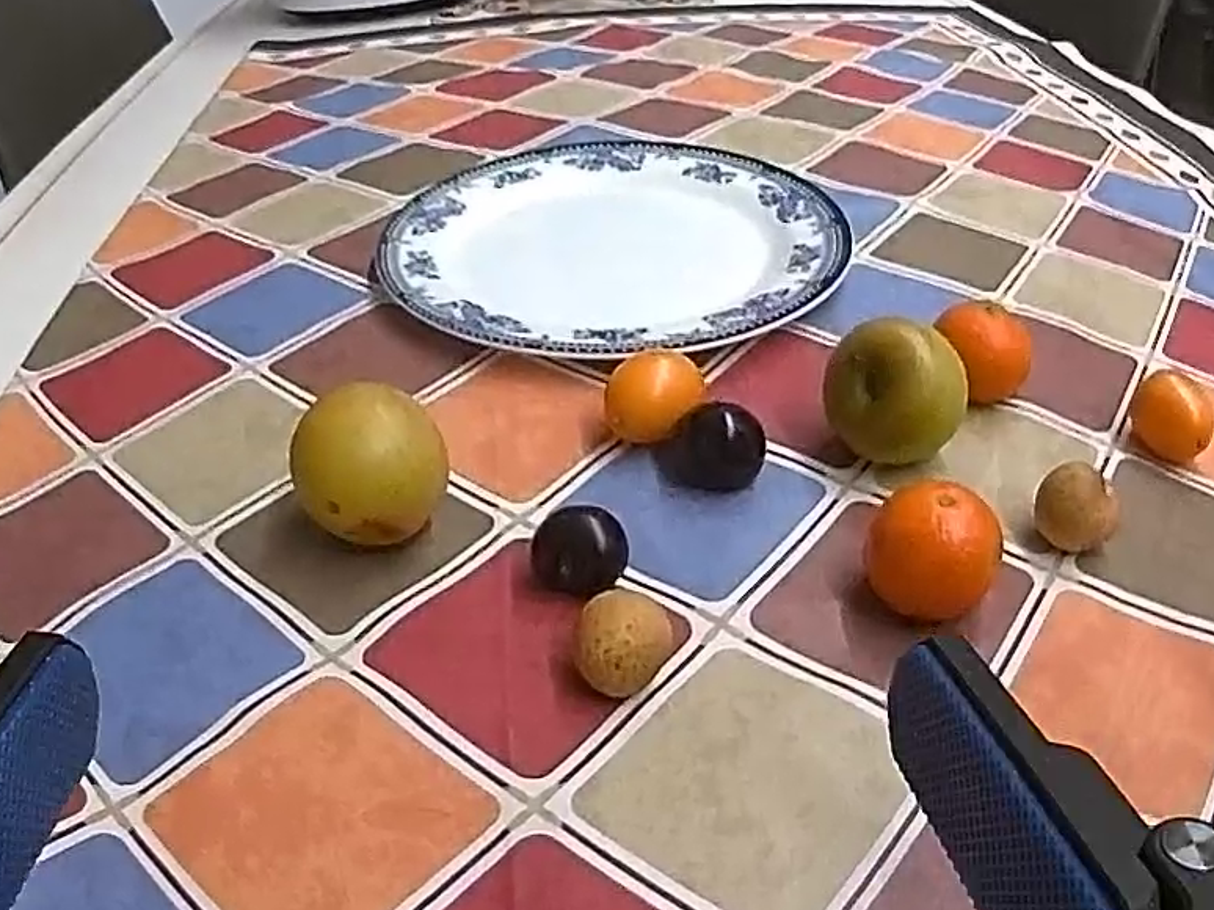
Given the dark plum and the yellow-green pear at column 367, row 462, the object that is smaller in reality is the dark plum.
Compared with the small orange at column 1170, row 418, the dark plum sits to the left in the photo.
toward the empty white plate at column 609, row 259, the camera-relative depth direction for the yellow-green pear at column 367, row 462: farther
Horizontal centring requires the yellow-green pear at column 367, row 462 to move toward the right.
